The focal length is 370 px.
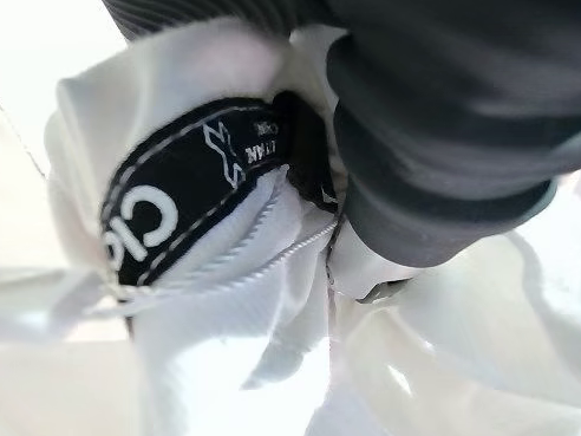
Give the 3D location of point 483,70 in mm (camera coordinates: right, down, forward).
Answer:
(21, -16, 43)

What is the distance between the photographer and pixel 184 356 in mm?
74

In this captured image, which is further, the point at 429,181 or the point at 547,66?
the point at 429,181

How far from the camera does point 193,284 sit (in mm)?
69

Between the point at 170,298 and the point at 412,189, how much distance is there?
4.8 cm

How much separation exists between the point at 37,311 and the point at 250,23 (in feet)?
0.29

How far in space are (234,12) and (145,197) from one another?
0.120 feet

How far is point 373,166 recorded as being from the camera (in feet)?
0.21

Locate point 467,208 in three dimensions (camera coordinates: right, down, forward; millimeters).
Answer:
(30, -1, 65)

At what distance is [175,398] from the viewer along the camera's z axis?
0.246 feet

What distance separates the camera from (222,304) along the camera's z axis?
0.07 metres

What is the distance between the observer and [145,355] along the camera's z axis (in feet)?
0.24

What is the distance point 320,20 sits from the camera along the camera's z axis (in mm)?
59

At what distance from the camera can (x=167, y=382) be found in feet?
0.24

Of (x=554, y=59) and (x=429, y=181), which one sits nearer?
(x=554, y=59)

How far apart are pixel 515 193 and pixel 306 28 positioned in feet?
0.15

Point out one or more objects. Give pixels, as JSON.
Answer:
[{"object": "black label", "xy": [189, 190]}]
